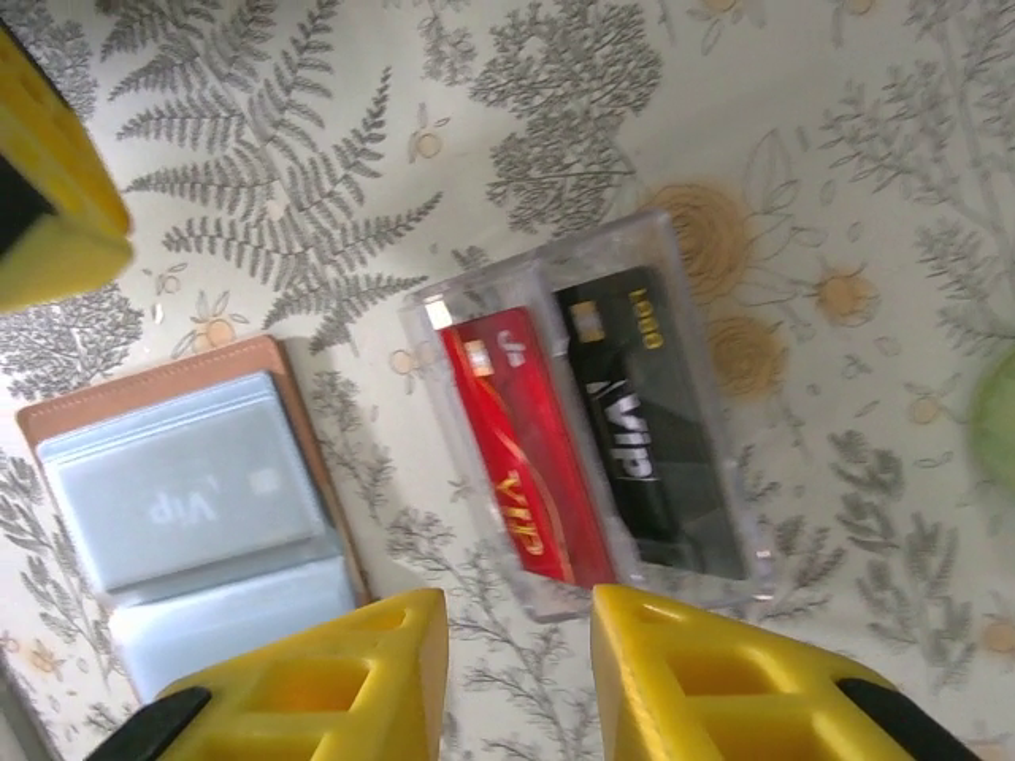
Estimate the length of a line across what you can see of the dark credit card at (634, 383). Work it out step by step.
True span ≈ 8.4 cm
Edges: (601, 277), (692, 568)
Span in the image = √((692 - 601)² + (568 - 277)²) = 305 px
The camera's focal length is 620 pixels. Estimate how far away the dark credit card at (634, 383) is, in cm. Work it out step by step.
Depth = focal length × true span / span in the image = 620 × 8.4 / 305 = 17.1 cm
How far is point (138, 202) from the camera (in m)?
0.216
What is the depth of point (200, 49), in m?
0.205
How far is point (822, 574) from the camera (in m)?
0.220
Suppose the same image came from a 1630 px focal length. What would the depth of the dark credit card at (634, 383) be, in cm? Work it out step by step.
Depth = focal length × true span / span in the image = 1630 × 8.4 / 305 = 44.9 cm
